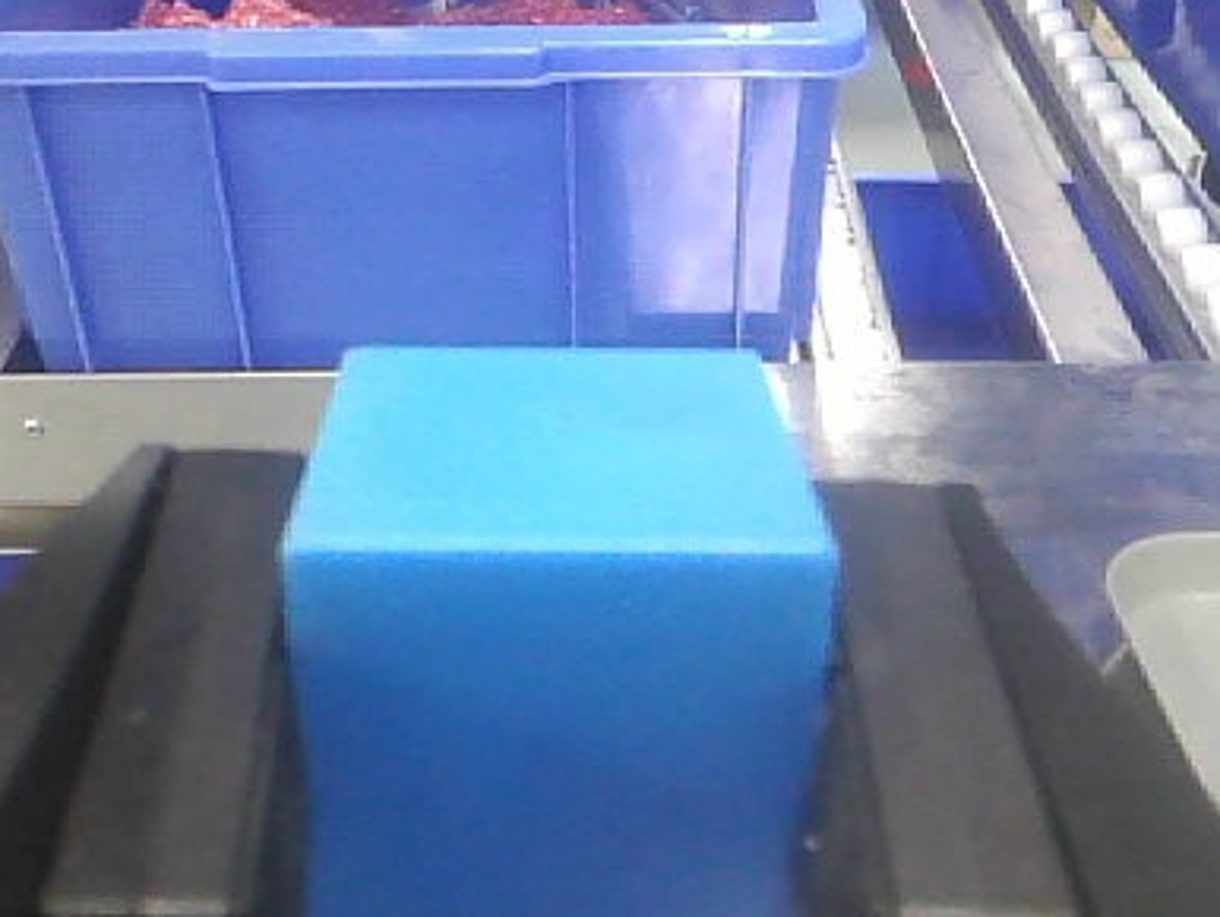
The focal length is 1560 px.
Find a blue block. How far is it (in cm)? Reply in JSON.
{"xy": [561, 561], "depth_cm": 9.3}
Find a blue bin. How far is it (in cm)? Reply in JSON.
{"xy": [216, 197], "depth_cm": 58.5}
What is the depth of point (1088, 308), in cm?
64.1
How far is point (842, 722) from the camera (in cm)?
9.3
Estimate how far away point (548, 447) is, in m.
0.10
